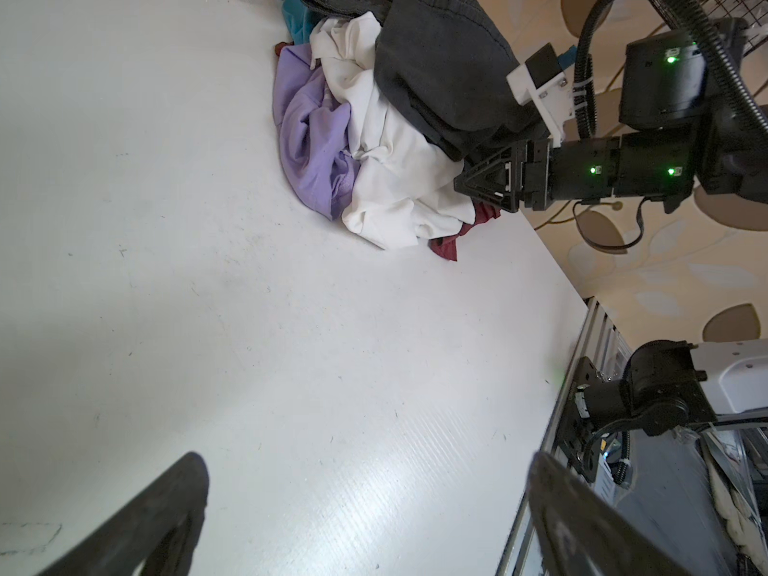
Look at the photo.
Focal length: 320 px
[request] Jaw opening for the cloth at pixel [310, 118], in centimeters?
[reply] about 8 cm
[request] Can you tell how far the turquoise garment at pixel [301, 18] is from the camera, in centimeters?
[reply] about 46 cm
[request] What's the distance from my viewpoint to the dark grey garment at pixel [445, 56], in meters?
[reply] about 0.39 m
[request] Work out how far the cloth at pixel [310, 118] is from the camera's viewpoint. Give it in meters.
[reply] about 0.36 m
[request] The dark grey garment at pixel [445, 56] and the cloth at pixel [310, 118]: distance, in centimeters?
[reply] about 18 cm
